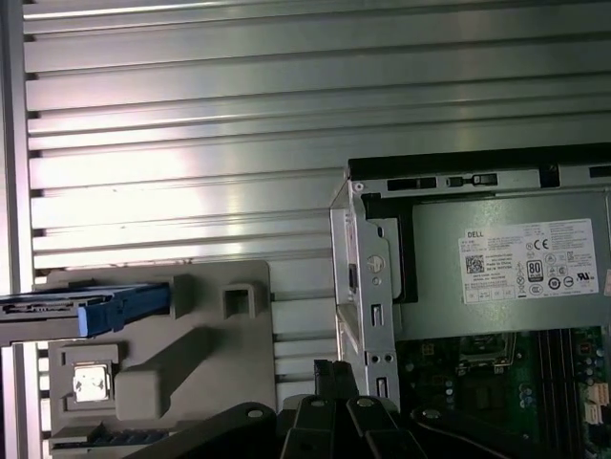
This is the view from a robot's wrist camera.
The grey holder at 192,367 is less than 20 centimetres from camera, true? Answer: nope
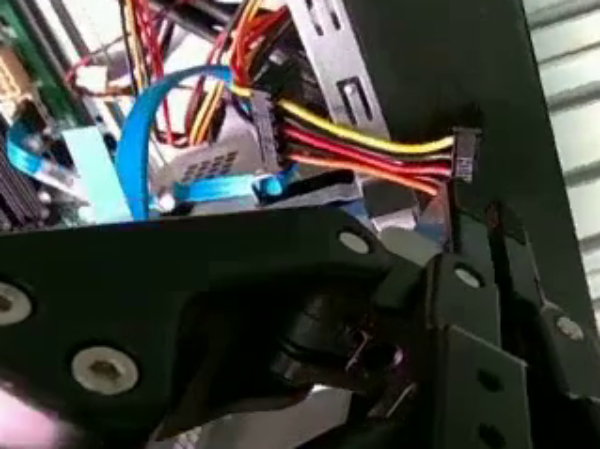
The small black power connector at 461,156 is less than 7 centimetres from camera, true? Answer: nope
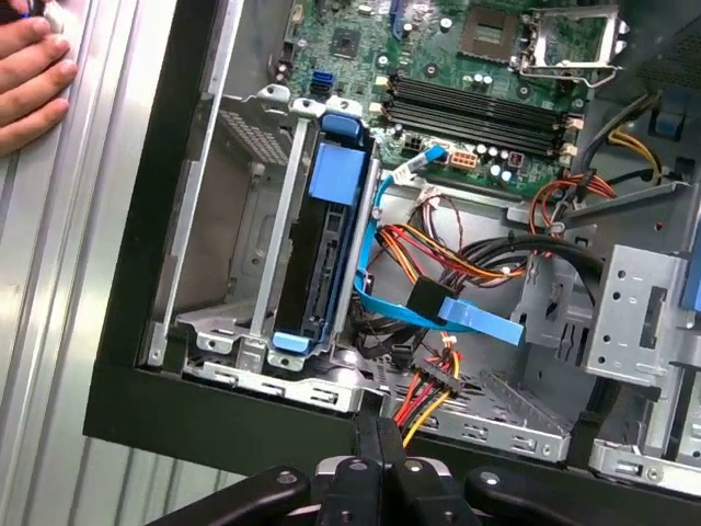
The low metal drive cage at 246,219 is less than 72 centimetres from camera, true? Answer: yep
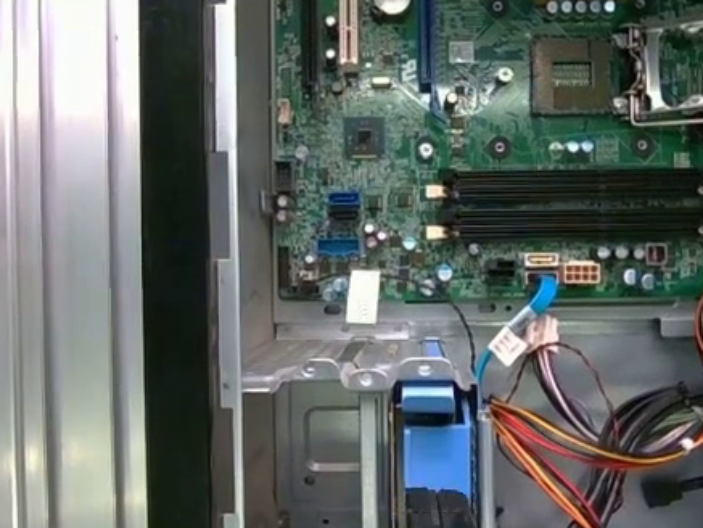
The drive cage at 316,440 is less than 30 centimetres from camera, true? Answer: nope
